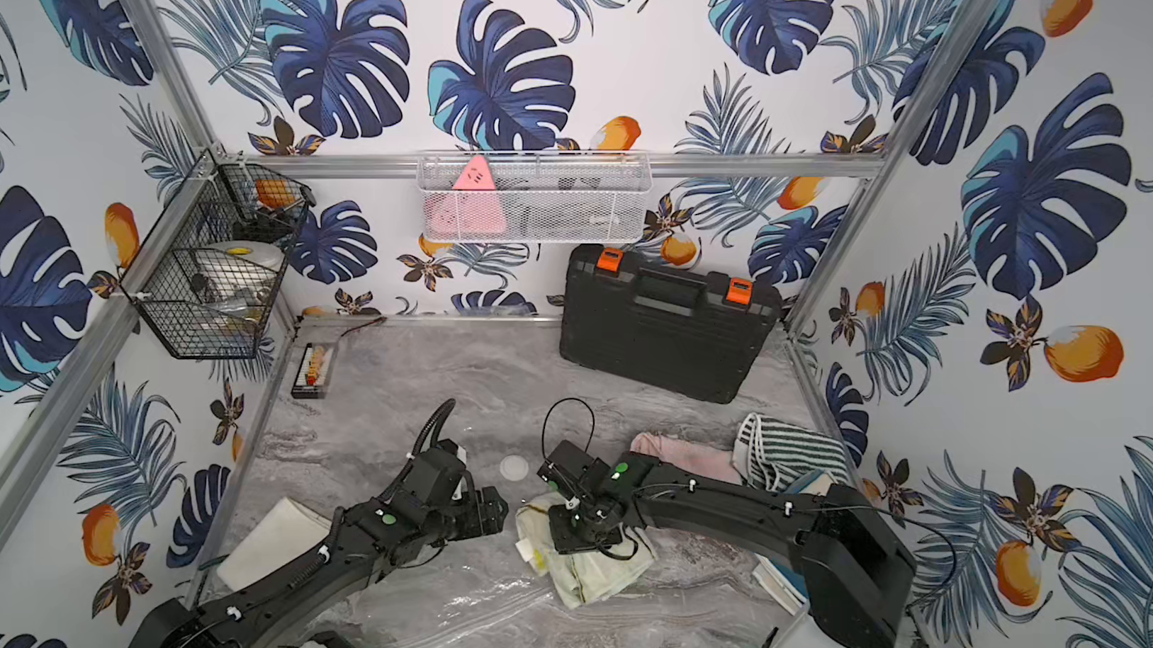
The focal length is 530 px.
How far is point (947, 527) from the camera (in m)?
0.82
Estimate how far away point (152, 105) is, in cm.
80.6
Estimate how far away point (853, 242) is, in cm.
105.6
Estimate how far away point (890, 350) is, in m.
0.95
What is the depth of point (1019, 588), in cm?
69.5
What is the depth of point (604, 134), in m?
0.92
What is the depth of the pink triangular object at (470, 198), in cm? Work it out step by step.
Real size ≈ 13.1 cm
Edges: (470, 158), (470, 238)
Size in the image = 238 − 158 = 80 px
Depth = focal length × real size / size in the image = 530 × 13.1 / 80 = 86.8 cm
